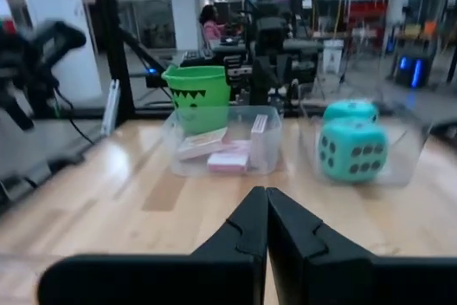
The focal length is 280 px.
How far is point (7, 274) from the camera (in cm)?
29.7
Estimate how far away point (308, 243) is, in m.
0.064
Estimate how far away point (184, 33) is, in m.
4.302
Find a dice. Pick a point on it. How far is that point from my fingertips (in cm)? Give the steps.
Where the fingertips would meet: pixel (266, 199), depth ≈ 10.9 cm
Dice: pixel (352, 147), depth ≈ 41.2 cm
Forward = object depth − fingertip depth = 41.2 − 10.9 = 30.3 cm
Right of the fingertips ≈ 15.7 cm
Down from the fingertips ≈ -2.4 cm
Straight-line distance = √(forward² + right² + down²) = √(30.3² + 15.7² + (-2.4)²) = 34.2 cm
